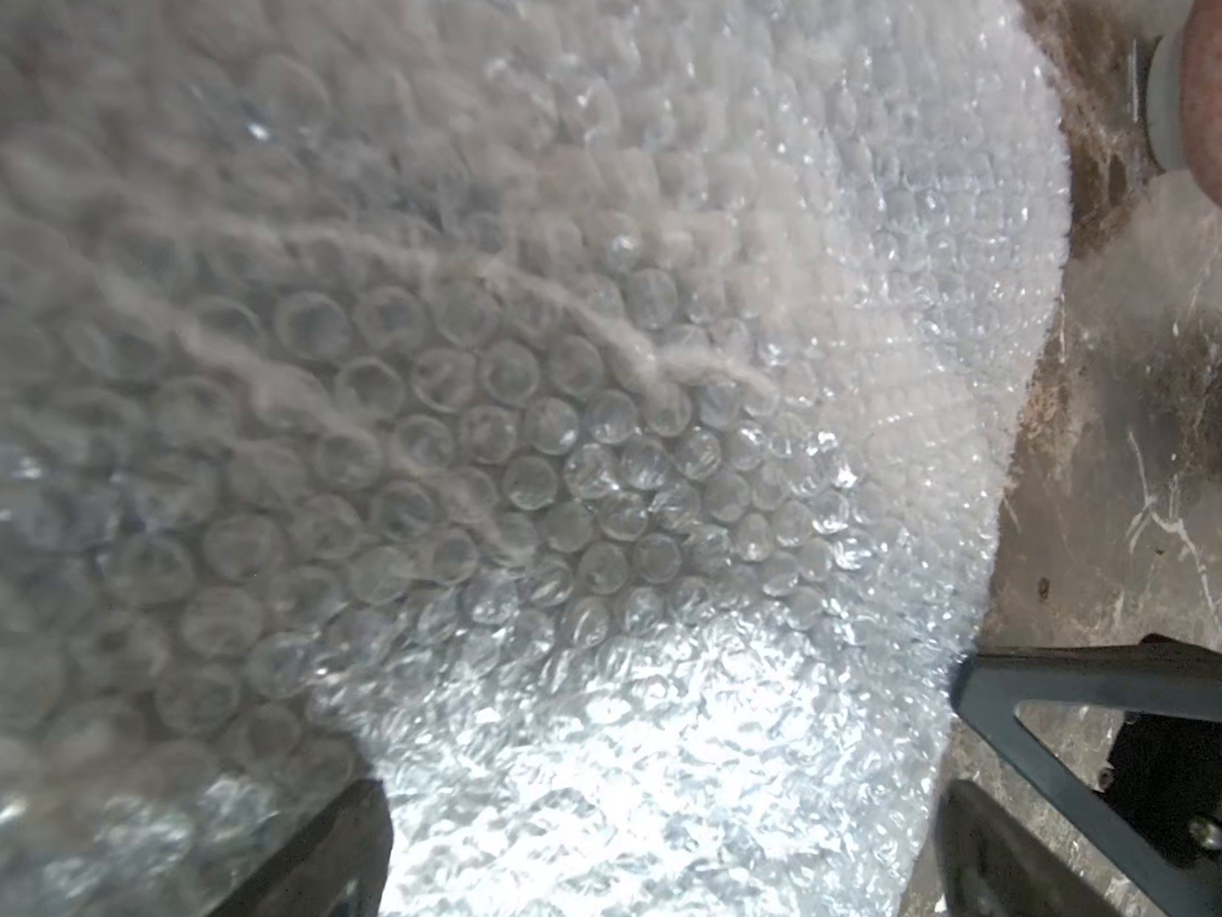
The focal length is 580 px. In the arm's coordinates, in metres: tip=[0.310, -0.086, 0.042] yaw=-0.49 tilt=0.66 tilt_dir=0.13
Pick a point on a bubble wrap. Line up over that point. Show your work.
Bubble wrap: pixel (442, 350)
Spot straight below the gripper: (578, 728)
Offset right in the image ≈ -0.025 m
Offset up in the image ≈ 0.072 m
Image right, in the arm's axes = (cos(yaw), sin(yaw)) = (cos(-0.49), sin(-0.49)) = (0.882, -0.471)
Image up, in the arm's axes = (-sin(yaw), cos(yaw)) = (0.471, 0.882)
Move = offset right * image right + offset up * image up = -0.025 * (0.882, -0.471) + 0.072 * (0.471, 0.882) = (0.012, 0.075) m
New position = tip + move = (0.310, -0.086) + (0.012, 0.075) = (0.322, -0.011) m
Length of the move = sqrt(0.012^2 + 0.075^2) = 0.076 m
Lined up before the move (within 0.02 m)? 0.076 >= 0.02, so no
